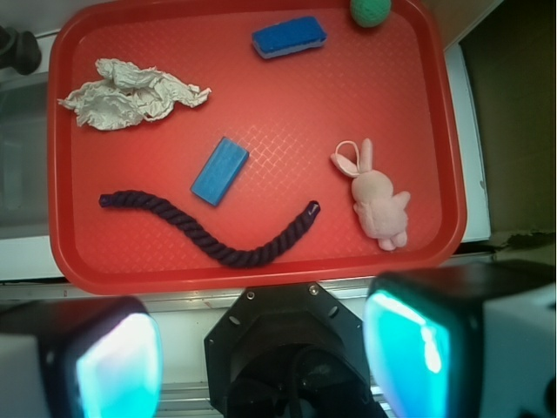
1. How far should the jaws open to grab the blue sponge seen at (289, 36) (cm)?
3.2
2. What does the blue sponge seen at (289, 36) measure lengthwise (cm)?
7.3
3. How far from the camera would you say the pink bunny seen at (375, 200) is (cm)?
26.1
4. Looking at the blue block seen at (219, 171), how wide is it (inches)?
1.2
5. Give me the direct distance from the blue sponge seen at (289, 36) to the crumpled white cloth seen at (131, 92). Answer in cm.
16.7
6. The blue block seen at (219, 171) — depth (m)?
0.274
